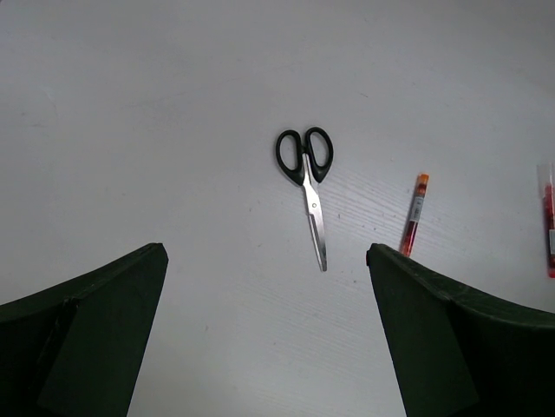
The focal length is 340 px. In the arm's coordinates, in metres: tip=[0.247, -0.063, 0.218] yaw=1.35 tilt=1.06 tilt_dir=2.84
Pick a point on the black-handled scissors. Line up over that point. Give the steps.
Black-handled scissors: pixel (308, 175)
Going straight down, the gripper lands at: (244, 261)
Error right in the image ≈ 0.067 m
Error up in the image ≈ 0.094 m
Image right, in the arm's axes = (cos(yaw), sin(yaw)) = (cos(1.35), sin(1.35)) = (0.219, 0.976)
Image up, in the arm's axes = (-sin(yaw), cos(yaw)) = (-0.976, 0.219)
Move = error right * image right + error up * image up = 0.067 * (0.219, 0.976) + 0.094 * (-0.976, 0.219) = (-0.077, 0.086) m
Target = tip + move = (0.247, -0.063) + (-0.077, 0.086) = (0.170, 0.023) m
Distance to move = sqrt((-0.077)^2 + 0.086^2) = 0.115 m
Lined up before moving (within 0.02 m)? 0.115 >= 0.02, so no
